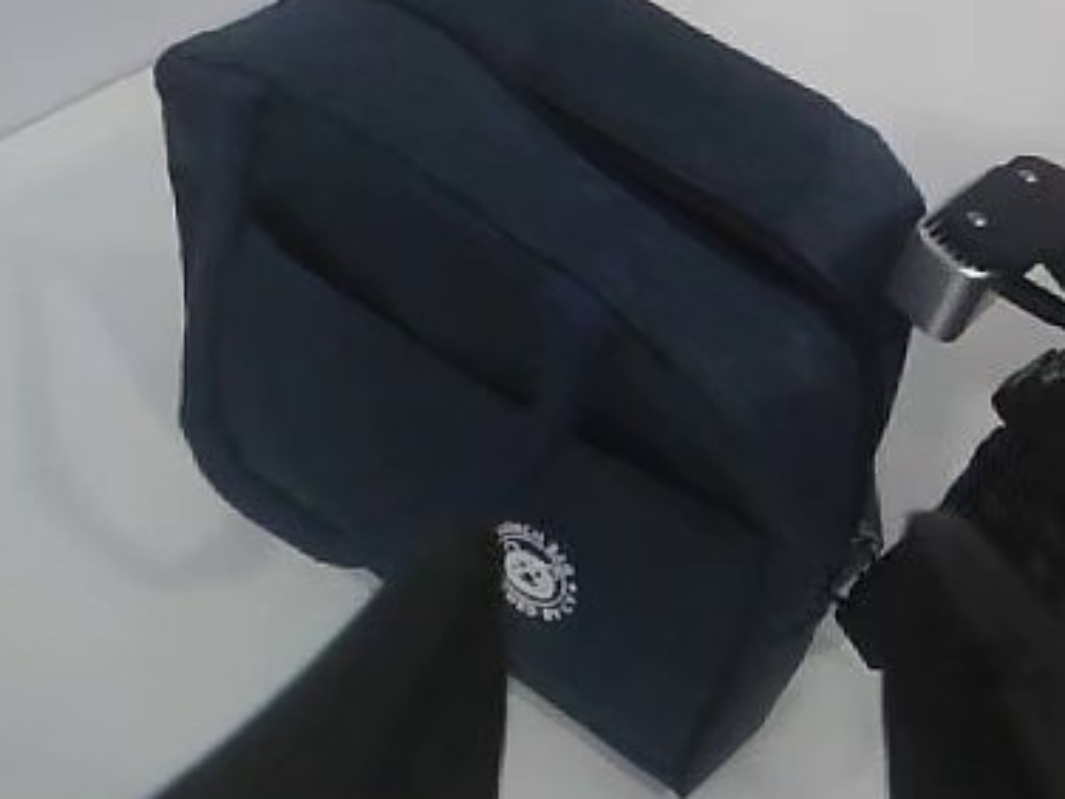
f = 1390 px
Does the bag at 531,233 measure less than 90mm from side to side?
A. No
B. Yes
A
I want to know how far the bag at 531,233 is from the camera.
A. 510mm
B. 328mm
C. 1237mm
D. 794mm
B
